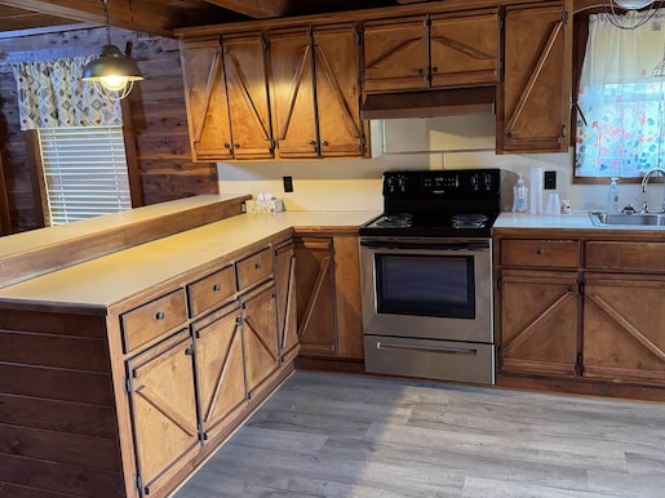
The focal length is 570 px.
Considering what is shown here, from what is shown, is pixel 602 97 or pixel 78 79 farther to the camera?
pixel 78 79

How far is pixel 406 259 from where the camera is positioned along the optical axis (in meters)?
3.23

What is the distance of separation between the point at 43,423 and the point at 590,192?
10.2 feet

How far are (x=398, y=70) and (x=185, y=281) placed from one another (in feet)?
5.89

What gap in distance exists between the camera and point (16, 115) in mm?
4677

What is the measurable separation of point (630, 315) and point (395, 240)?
51.7 inches

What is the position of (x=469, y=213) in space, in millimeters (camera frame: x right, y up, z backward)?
(868, 225, -3533)

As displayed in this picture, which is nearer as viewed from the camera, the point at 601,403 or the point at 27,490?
the point at 27,490

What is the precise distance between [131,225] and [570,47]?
2544 millimetres

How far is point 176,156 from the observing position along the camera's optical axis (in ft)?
13.9

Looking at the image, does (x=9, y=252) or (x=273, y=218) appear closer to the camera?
(x=9, y=252)

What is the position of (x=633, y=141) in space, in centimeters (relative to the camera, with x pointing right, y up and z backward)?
(181, 65, -328)

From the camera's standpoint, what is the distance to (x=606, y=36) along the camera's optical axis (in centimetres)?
321

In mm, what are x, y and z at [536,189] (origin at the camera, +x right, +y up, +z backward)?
(1259, 371, -3414)

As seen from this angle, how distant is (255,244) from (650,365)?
86.7 inches

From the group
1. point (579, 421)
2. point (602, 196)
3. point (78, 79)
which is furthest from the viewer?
point (78, 79)

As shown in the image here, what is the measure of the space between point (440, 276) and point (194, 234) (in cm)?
144

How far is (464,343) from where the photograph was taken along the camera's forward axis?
127 inches

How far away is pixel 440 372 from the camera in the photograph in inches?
131

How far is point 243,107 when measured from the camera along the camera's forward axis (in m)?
3.71

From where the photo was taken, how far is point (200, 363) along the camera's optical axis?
2.60 meters

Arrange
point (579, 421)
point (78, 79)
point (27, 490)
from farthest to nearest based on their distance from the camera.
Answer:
point (78, 79) > point (579, 421) > point (27, 490)

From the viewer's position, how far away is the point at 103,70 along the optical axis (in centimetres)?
295
